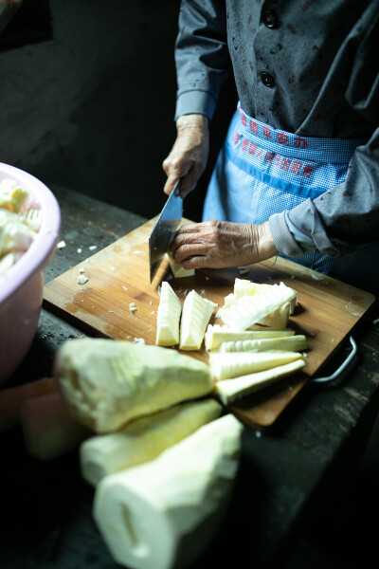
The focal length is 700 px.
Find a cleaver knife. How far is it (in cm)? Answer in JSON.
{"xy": [165, 229], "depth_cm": 109.5}
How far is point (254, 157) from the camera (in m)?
1.171
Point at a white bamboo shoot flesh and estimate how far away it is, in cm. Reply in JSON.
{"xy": [124, 379], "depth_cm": 77.2}
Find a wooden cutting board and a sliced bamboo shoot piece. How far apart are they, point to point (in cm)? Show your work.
Wooden cutting board: at (135, 286), depth ≈ 107.2 cm
Sliced bamboo shoot piece: at (144, 439), depth ≈ 77.7 cm
Difference across the image ≈ 17.2 cm
Depth difference = 107.2 − 77.7 = 29.5 cm
Total distance = √(difference across the image² + depth difference²) = √(17.2² + 29.5²) = 34.1 cm
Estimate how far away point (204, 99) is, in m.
1.264
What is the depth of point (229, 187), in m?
1.256
